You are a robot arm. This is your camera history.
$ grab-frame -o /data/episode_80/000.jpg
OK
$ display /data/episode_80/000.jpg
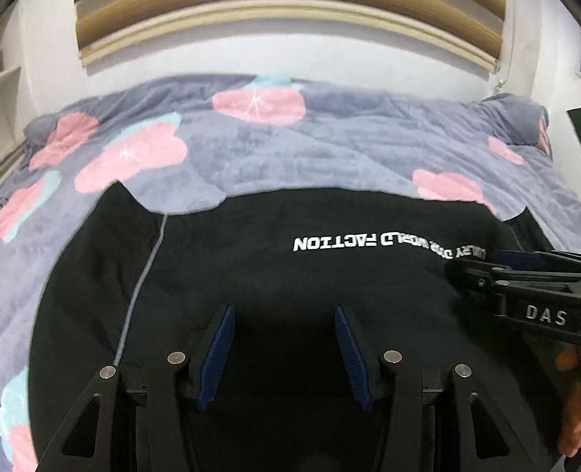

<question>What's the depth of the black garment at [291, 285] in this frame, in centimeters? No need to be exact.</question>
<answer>Roughly 13 cm</answer>
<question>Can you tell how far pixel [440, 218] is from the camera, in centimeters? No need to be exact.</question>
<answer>Roughly 17 cm</answer>
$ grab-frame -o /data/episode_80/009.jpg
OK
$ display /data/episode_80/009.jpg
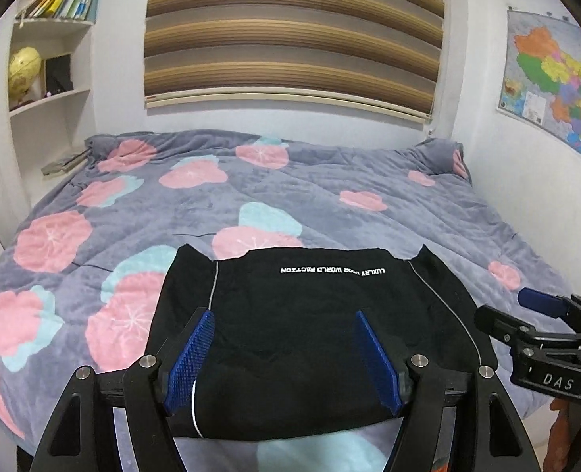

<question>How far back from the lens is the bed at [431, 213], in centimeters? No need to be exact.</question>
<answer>Roughly 72 cm</answer>
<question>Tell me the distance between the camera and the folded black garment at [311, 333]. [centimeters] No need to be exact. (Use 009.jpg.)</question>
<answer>Roughly 31 cm</answer>
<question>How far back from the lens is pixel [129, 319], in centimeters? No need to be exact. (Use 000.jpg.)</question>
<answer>Roughly 12 cm</answer>
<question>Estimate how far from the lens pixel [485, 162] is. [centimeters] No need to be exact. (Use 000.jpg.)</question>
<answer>Roughly 40 cm</answer>
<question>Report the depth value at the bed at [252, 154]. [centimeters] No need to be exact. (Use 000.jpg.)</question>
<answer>Roughly 36 cm</answer>
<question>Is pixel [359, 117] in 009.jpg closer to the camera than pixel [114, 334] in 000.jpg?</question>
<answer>No</answer>
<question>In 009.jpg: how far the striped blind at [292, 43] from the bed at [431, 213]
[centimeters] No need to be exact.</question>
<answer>Roughly 83 cm</answer>
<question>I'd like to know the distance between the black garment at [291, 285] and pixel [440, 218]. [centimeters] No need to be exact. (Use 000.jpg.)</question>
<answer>Roughly 13 cm</answer>
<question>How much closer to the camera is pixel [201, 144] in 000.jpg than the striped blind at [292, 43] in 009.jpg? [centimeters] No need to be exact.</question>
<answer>39 cm</answer>
